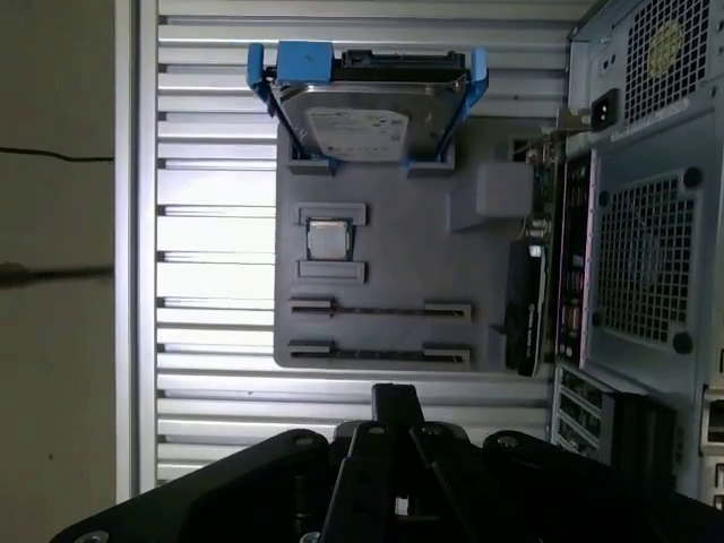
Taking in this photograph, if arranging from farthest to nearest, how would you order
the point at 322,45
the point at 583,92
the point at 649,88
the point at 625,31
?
the point at 583,92 → the point at 625,31 → the point at 649,88 → the point at 322,45

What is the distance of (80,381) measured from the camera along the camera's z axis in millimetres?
1190

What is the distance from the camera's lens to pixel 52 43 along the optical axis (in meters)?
1.15

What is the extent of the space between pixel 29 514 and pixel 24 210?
2.732ft

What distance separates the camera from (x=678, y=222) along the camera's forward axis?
22.9 centimetres

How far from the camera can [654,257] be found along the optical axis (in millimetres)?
247

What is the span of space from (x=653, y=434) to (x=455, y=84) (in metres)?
0.20

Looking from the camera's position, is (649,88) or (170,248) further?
(170,248)

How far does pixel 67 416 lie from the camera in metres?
1.20

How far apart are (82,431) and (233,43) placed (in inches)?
48.07

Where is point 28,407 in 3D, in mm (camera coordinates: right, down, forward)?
(-906, 355, 1199)

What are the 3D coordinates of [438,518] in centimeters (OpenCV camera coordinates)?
(1.4, 4.6, 8.5)

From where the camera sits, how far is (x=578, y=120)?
245mm

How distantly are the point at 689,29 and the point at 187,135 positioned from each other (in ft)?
1.15

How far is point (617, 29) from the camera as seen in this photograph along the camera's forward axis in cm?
31.3

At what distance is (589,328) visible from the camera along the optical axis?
1.024 feet

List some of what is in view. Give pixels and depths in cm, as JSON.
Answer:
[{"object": "small square chip", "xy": [327, 239], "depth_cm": 36.0}, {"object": "green card", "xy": [549, 204], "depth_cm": 29.2}, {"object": "case", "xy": [644, 236], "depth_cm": 25.4}, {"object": "tray", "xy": [385, 265], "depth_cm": 36.7}]

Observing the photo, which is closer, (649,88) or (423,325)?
(649,88)
